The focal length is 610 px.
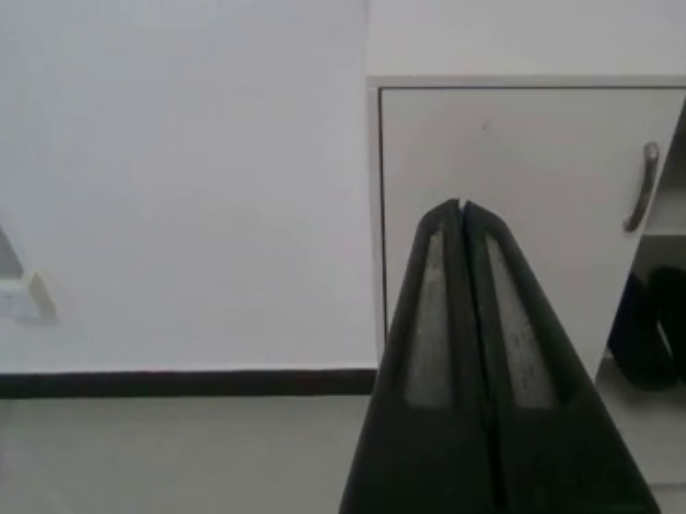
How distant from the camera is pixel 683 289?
79.0 cm

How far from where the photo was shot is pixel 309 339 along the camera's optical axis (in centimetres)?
106.7

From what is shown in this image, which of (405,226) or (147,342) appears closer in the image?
(405,226)

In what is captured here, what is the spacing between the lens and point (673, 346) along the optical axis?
744mm

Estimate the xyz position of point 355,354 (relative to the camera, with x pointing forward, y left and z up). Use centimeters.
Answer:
(108.7, -2.6, -17.3)

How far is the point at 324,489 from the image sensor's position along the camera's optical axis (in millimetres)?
1021

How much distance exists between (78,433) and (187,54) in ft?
2.409

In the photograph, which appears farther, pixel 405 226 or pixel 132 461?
pixel 132 461

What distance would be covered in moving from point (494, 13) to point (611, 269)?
0.265 meters

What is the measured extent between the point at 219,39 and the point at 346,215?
291 millimetres

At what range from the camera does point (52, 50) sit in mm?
753

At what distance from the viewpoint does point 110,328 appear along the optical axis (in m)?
1.069

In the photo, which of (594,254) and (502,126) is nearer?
(502,126)

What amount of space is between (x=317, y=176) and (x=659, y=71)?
495 millimetres

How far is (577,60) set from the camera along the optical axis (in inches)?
17.68

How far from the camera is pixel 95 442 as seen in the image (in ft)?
3.672

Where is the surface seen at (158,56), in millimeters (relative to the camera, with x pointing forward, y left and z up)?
(749, 218, 240)

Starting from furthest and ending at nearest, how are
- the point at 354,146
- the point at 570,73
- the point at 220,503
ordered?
1. the point at 220,503
2. the point at 354,146
3. the point at 570,73

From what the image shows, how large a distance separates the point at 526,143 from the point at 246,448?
2.652ft

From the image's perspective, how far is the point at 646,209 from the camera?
0.504 metres

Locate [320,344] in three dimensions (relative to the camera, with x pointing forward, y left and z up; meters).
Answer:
(1.076, 0.036, -0.154)

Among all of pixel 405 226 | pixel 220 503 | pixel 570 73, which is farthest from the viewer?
pixel 220 503

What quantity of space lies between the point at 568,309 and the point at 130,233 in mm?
640
